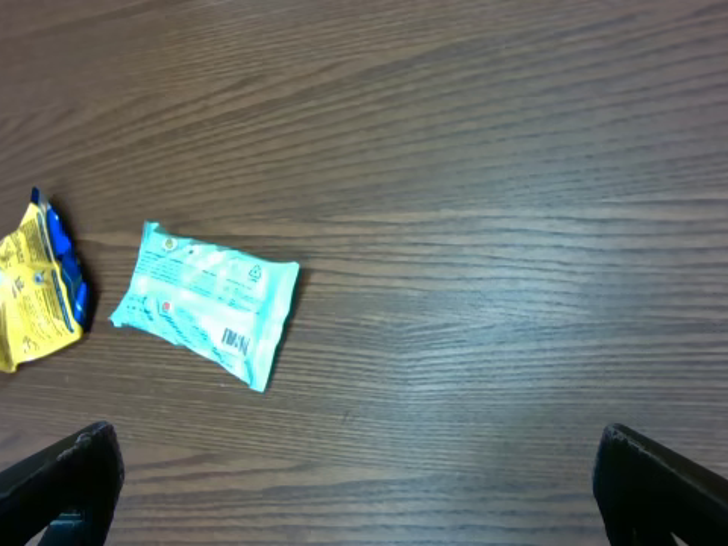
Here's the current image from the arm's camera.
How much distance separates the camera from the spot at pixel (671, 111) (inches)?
Depth: 11.5 inches.
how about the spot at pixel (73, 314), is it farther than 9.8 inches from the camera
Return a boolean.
true
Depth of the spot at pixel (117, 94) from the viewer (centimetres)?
The spot at pixel (117, 94) sits about 42.4 centimetres away.
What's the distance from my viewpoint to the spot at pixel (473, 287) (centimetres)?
I'd estimate 30.8 centimetres.
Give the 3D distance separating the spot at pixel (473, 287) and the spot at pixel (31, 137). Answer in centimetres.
42.3 centimetres or so.
